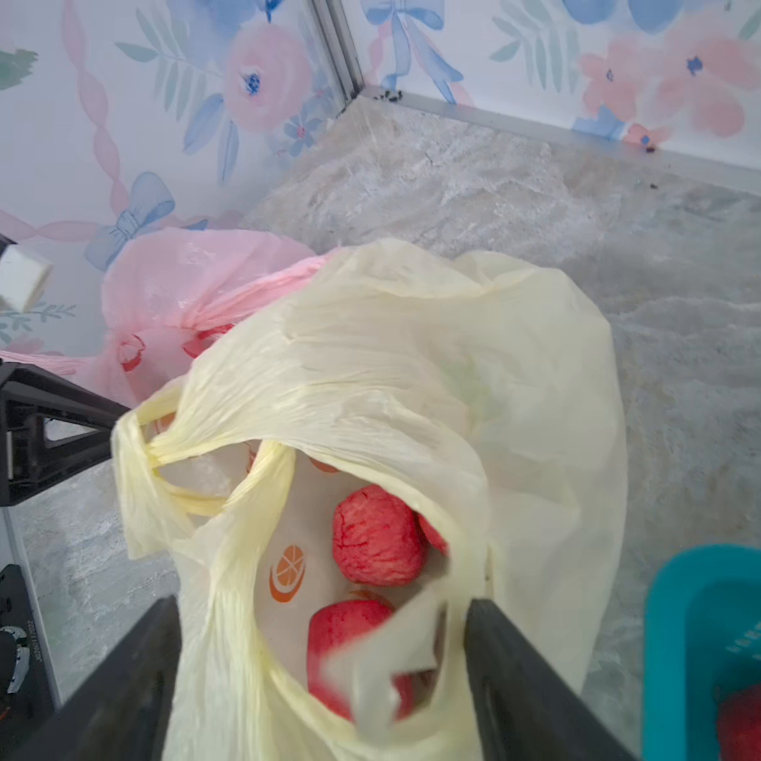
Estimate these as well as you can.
the teal basket at (728,630) distance from fingertips - 0.24 meters.
